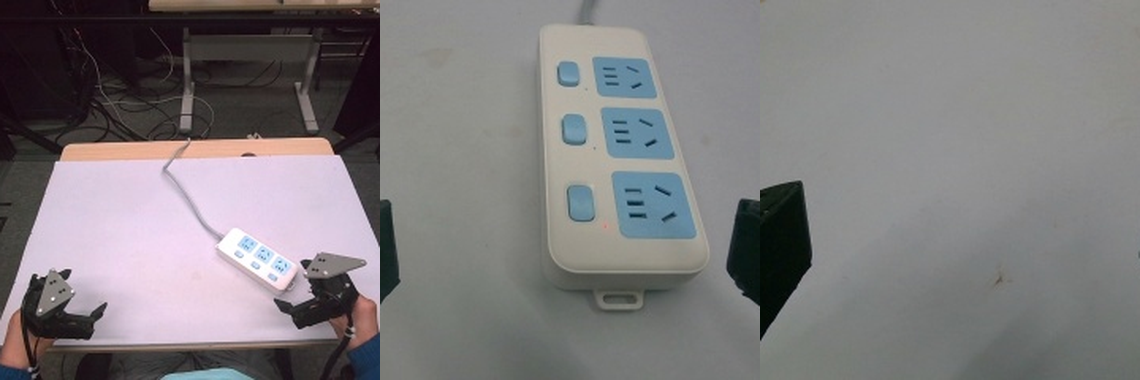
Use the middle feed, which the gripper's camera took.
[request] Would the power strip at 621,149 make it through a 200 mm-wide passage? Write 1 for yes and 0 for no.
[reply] 1
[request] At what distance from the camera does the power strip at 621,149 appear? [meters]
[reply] about 0.171 m
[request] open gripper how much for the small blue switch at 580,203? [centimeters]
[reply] about 1.1 cm
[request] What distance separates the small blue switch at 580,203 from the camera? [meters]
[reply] about 0.153 m
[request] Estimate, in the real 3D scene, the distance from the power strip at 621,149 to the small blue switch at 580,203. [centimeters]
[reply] about 3.9 cm
